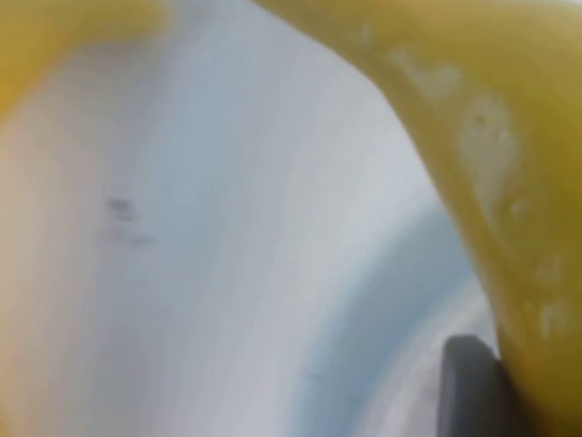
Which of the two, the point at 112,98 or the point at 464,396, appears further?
the point at 112,98

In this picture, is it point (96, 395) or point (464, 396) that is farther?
point (96, 395)

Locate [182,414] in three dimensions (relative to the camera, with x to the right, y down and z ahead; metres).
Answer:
(-0.031, 0.056, 0.207)

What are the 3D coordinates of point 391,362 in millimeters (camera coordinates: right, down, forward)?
(30, 43, 214)

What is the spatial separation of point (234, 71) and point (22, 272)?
80 millimetres

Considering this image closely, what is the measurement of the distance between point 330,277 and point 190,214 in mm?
43

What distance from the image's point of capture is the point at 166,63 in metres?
0.20

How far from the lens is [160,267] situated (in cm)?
20.5

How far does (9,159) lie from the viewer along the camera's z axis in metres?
0.20

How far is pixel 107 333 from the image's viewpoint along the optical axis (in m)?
0.20

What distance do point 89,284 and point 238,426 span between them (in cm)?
5.8

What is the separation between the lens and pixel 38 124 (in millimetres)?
201

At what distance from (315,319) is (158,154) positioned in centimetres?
6.4

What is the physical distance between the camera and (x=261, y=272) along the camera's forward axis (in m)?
0.21

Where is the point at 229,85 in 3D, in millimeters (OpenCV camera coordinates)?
(-17, -37, 204)

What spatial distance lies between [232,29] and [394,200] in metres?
0.07

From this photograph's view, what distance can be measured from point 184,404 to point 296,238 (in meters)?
0.06

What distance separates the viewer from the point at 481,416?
0.09m

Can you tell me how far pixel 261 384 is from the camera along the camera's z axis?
0.686 ft

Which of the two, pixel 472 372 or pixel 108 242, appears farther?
pixel 108 242

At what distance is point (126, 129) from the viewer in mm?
202
